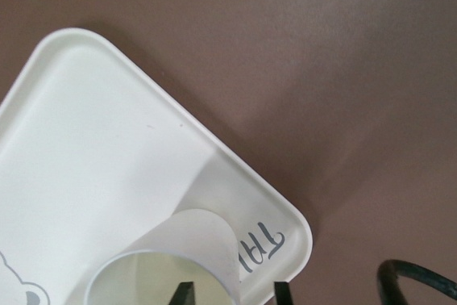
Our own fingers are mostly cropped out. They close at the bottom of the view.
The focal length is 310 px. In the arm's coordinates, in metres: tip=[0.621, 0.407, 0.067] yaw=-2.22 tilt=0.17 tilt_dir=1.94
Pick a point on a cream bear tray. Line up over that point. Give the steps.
Cream bear tray: at (100, 156)
Where the gripper would land: (238, 273)
Error right in the image: about -0.099 m
Error up in the image: about 0.064 m
Image right, in the arm's axes = (cos(yaw), sin(yaw)) = (cos(-2.22), sin(-2.22)) = (-0.605, -0.797)
Image up, in the arm's axes = (-sin(yaw), cos(yaw)) = (0.797, -0.605)
Move = error right * image right + error up * image up = -0.099 * (-0.605, -0.797) + 0.064 * (0.797, -0.605) = (0.111, 0.040) m
New position = tip + move = (0.621, 0.407) + (0.111, 0.040) = (0.732, 0.447) m
Length of the move = sqrt(0.111^2 + 0.040^2) = 0.118 m
Lined up to begin with (within 0.02 m)? 0.118 >= 0.02, so no
